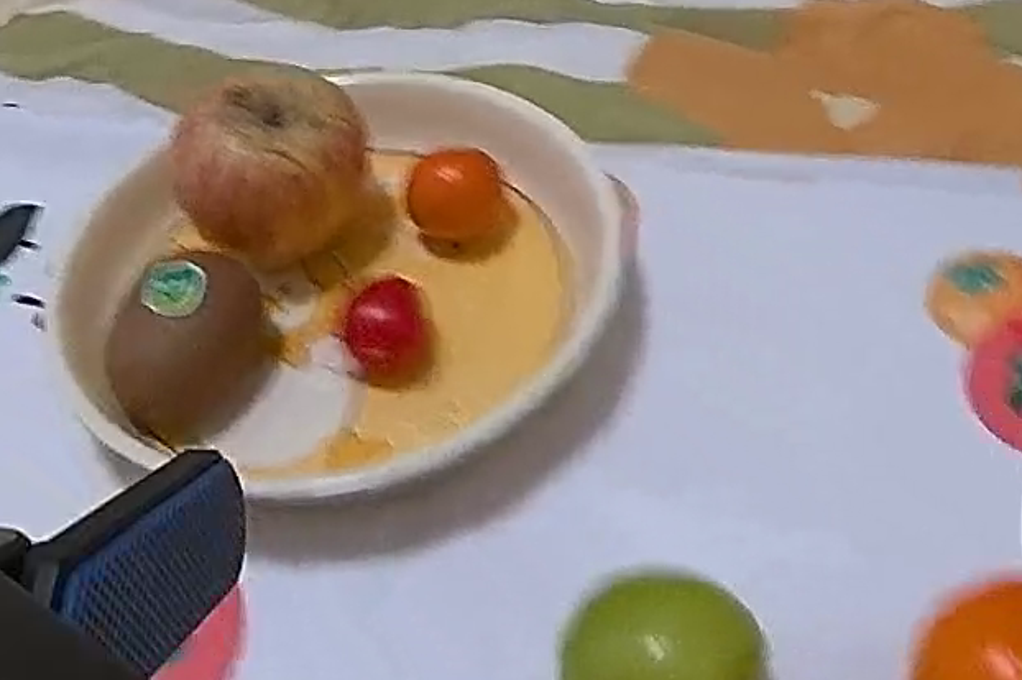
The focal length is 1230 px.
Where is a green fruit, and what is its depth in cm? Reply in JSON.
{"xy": [664, 667], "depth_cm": 26.7}
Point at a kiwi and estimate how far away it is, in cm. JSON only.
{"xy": [188, 342], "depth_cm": 35.8}
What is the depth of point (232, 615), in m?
0.33
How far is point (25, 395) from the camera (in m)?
0.39
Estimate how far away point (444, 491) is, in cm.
35.9
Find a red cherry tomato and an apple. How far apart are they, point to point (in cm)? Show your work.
Red cherry tomato: pixel (385, 326), depth: about 37.9 cm
Apple: pixel (273, 166), depth: about 39.0 cm
Difference in the image plane: about 6.4 cm
Depth difference = 39.0 - 37.9 = 1.1 cm
Straight-line distance = sqrt(difference in the image plane^2 + depth difference^2) = sqrt(6.4^2 + 1.1^2) = 6.5 cm
